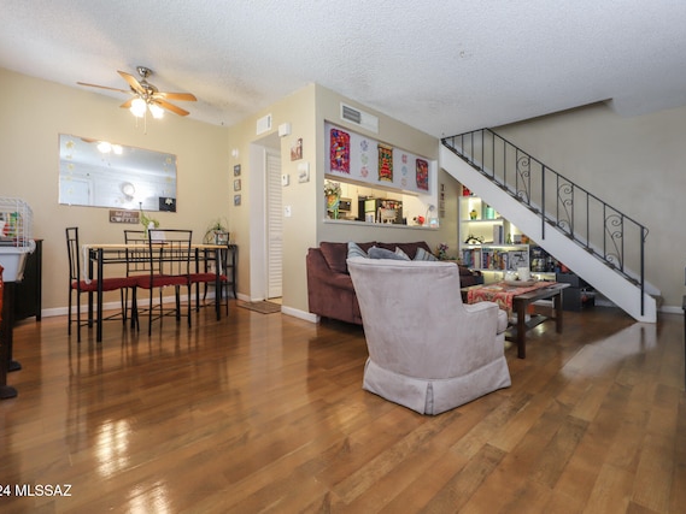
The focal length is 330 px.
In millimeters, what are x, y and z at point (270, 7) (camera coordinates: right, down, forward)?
(-588, -2053, 2735)

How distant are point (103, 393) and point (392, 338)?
1.83 metres

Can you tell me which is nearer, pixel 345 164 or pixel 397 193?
pixel 345 164

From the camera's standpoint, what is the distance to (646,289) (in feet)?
15.1

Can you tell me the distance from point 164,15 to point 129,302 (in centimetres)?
378

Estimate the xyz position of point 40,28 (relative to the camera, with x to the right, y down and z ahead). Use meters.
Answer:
(-2.79, -2.12, 3.14)

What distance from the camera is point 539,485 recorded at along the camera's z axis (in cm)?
125

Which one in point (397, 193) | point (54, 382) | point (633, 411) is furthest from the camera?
point (397, 193)

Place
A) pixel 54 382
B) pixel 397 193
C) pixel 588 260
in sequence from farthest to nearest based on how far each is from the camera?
pixel 397 193 > pixel 588 260 > pixel 54 382

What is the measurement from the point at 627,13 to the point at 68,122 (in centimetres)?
614

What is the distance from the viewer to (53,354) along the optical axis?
280 centimetres

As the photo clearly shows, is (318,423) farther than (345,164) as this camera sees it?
No

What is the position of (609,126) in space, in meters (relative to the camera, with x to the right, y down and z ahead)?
(4.13, -2.01, 4.99)

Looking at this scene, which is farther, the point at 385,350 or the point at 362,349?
the point at 362,349

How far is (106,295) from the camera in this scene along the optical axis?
469 cm

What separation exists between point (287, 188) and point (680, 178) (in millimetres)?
5469

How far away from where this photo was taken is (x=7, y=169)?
398 cm

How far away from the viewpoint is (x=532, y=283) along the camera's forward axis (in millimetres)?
3321

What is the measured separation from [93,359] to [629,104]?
6821mm

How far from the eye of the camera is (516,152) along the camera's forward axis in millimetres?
5851

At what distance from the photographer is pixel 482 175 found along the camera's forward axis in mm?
5437

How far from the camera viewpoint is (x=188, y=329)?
3.64 meters

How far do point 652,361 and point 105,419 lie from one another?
382cm
